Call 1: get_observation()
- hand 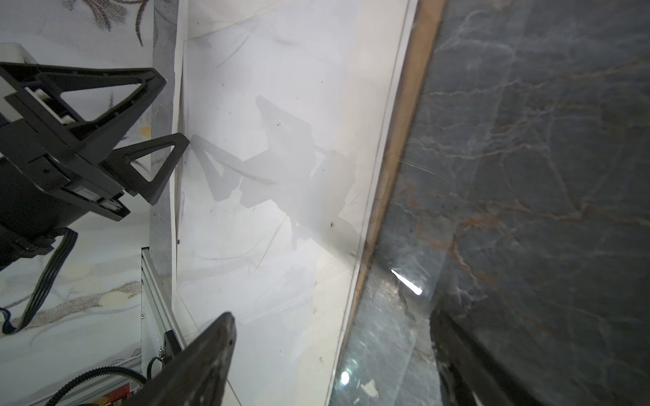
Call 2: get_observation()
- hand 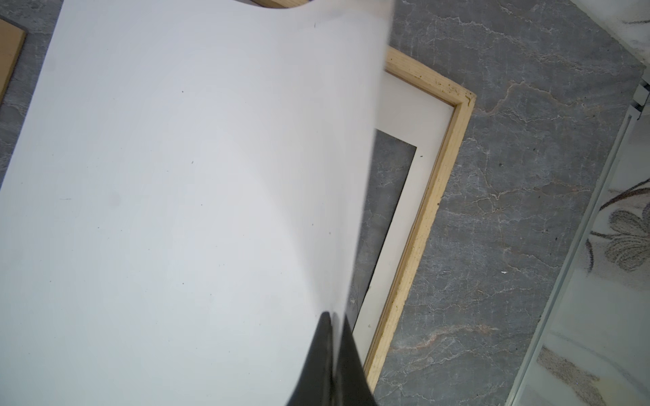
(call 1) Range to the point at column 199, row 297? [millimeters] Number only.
278
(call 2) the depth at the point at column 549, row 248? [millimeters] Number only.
309
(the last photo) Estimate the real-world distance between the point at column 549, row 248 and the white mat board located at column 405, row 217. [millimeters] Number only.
226
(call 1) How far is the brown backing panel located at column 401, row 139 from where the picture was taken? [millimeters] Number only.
101
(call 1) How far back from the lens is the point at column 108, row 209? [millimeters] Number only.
197
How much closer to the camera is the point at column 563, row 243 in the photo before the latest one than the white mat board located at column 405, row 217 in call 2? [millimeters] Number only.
178
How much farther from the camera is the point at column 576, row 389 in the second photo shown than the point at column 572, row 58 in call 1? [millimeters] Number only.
269
